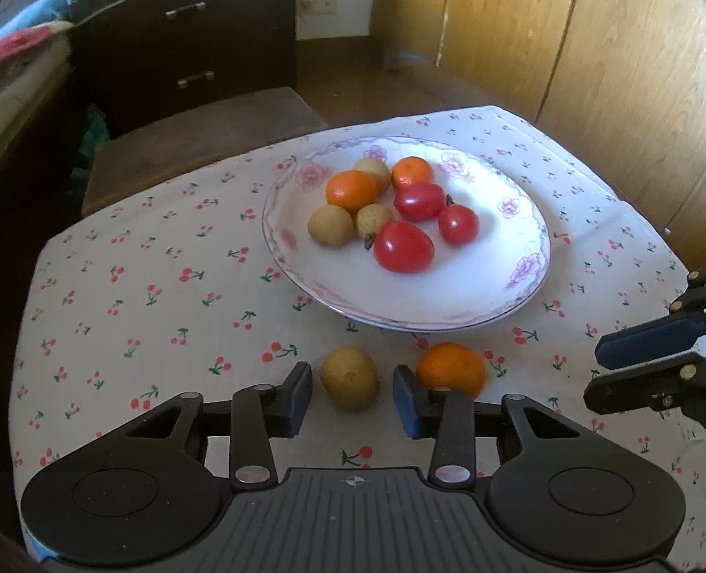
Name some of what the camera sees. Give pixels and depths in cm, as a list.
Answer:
- loose mandarin (452, 368): 14.6 cm
- loose longan (350, 376): 14.7 cm
- plate (306, 280): 17.7 cm
- cherry-print tablecloth (143, 303): 19.2 cm

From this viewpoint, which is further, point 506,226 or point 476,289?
point 506,226

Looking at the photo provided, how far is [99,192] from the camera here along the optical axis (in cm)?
26.6

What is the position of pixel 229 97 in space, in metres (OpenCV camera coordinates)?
(-0.327, -0.504, 0.754)

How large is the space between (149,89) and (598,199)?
915mm

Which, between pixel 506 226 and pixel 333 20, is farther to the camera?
pixel 333 20

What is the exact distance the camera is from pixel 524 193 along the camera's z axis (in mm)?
217

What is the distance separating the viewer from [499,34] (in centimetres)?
64.6

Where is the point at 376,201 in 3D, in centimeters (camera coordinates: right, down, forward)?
(1.6, -5.8, 22.4)

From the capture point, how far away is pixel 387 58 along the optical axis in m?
1.11

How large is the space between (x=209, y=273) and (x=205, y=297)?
2.0 cm

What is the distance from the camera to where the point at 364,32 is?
3.627 ft

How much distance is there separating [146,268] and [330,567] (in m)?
0.23

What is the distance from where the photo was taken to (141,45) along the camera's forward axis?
0.52 metres

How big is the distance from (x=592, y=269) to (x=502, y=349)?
0.12 m

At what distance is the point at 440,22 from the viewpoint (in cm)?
78.8

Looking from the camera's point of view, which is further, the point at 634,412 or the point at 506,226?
the point at 506,226

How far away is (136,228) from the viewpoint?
0.24 metres
